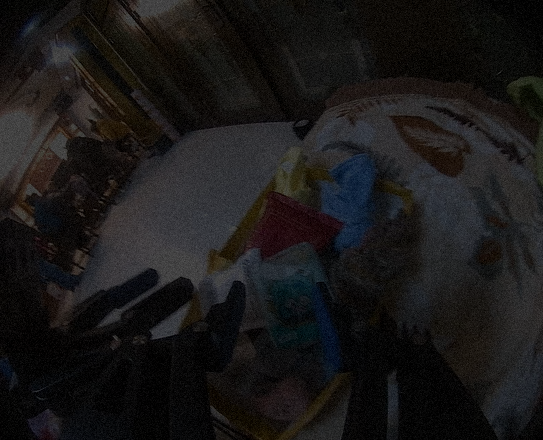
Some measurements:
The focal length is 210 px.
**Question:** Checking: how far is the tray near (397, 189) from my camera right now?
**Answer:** 193 mm

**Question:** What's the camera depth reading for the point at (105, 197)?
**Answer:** 2314 mm

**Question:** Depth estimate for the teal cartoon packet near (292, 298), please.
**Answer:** 152 mm

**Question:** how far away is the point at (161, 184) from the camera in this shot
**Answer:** 1662 mm

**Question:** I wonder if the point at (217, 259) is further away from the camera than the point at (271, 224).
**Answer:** Yes

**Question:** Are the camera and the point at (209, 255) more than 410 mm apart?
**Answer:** No

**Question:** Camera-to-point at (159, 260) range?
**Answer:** 1111 mm

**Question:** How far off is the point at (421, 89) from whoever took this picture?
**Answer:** 286 mm

